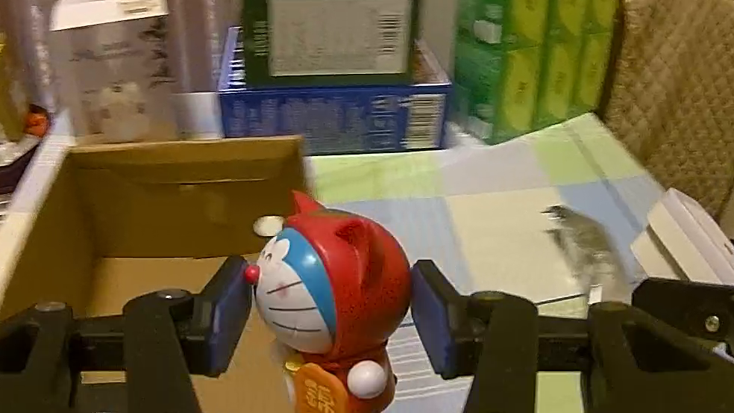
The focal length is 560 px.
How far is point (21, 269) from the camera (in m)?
0.334
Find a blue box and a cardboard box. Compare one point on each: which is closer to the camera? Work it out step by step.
Blue box: at (391, 116), depth ≈ 67.9 cm
Cardboard box: at (329, 7), depth ≈ 60.3 cm
Compare the depths: 60.3 < 67.9
Closer: cardboard box
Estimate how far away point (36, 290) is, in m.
0.354
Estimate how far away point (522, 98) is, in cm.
71.8
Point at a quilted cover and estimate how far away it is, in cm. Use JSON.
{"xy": [689, 65], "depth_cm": 85.8}
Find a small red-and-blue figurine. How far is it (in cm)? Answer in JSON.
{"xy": [329, 281], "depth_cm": 12.7}
